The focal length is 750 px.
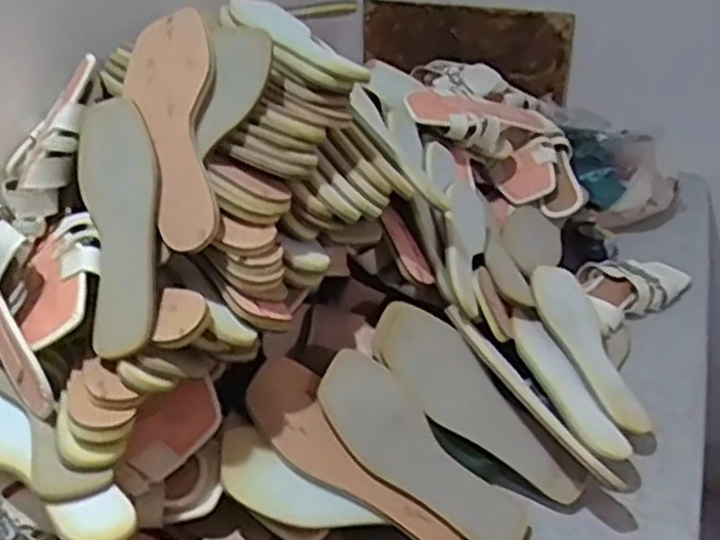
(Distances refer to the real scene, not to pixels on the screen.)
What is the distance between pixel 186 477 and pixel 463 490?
255mm

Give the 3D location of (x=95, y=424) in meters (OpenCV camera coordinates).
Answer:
(-0.201, 0.118, 0.571)

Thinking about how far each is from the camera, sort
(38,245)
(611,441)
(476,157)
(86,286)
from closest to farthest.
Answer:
(86,286) < (38,245) < (611,441) < (476,157)

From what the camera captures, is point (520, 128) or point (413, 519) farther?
point (520, 128)

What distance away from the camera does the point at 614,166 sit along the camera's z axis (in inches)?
42.40

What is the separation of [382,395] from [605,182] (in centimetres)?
52.7

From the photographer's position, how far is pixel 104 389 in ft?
1.91

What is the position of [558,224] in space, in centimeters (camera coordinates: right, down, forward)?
(26.9, -6.2, 101.6)

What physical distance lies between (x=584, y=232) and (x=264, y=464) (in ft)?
2.01

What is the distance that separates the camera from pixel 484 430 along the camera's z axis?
2.383 feet

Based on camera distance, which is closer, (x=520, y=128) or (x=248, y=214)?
(x=248, y=214)

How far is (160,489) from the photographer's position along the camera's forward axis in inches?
25.73

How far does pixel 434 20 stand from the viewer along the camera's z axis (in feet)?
3.81

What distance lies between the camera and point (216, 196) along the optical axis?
640 mm

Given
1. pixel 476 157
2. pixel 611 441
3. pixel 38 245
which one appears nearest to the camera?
pixel 38 245

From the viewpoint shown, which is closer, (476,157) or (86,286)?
(86,286)

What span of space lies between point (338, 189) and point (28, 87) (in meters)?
0.33

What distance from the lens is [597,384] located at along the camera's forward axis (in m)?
0.79

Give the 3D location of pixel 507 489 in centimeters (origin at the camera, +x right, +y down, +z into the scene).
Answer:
(14.3, 21.2, 72.5)

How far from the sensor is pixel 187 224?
609 millimetres

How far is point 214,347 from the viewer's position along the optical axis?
2.005 feet

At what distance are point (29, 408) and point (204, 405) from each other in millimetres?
140

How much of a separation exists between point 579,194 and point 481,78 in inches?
9.30
